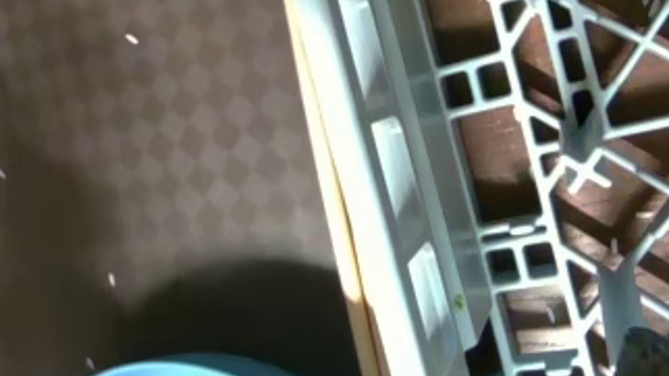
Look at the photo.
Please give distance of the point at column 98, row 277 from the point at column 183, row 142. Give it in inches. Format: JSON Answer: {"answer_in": 3.4}
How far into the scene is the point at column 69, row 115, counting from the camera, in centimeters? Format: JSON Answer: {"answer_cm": 32.1}
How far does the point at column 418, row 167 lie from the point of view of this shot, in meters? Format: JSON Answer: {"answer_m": 0.210}
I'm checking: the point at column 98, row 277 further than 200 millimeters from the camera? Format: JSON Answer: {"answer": true}
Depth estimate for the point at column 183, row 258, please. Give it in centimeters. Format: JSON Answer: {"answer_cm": 31.3}
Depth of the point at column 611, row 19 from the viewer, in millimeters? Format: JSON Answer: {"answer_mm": 217}
